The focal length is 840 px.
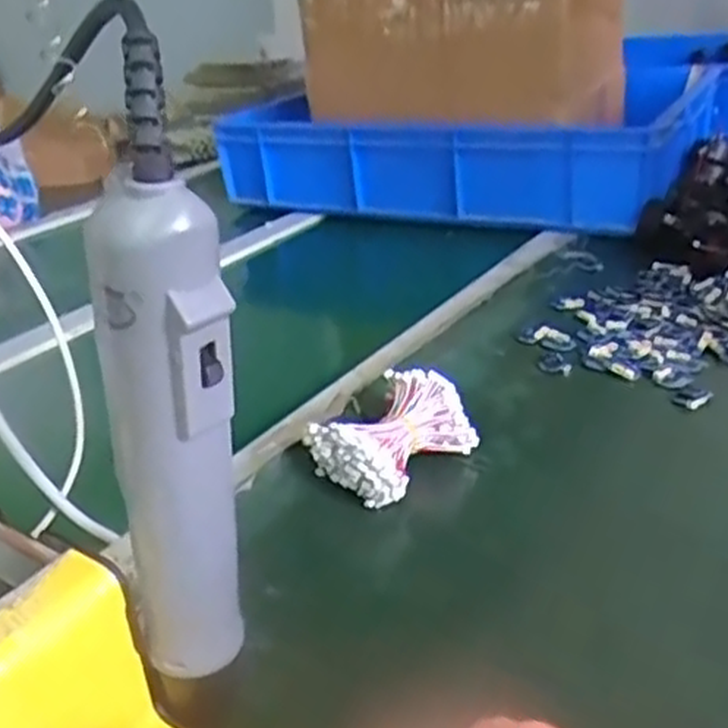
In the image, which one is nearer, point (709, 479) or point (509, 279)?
point (709, 479)

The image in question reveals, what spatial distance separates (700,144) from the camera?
1059 mm

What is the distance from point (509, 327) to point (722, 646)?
35.1cm

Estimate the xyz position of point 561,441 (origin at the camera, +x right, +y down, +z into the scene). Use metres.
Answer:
(0.135, 0.053, 0.573)

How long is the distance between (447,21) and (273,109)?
28.3 cm

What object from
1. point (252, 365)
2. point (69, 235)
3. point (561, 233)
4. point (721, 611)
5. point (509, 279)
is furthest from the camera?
point (252, 365)

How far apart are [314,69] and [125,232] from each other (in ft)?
3.37

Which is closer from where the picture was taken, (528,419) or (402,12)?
(528,419)

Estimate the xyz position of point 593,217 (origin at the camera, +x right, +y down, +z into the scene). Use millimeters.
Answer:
(257, -164, 936)

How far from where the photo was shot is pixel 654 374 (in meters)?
0.66

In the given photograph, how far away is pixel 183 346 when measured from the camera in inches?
8.62

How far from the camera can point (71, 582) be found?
10.22 inches

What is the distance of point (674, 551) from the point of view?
1.591 ft

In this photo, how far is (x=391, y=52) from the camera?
3.517 feet

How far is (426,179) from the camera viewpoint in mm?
1018

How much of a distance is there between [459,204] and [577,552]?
0.60 metres

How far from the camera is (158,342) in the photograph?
0.720ft

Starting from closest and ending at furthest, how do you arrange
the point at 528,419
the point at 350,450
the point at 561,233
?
the point at 350,450 < the point at 528,419 < the point at 561,233

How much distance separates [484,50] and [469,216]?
20.4 cm

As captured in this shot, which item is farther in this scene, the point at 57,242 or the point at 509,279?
the point at 57,242

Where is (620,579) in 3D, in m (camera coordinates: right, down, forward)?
(0.144, 0.121, 0.472)

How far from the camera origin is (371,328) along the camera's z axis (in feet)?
4.07

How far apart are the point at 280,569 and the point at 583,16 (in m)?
0.76
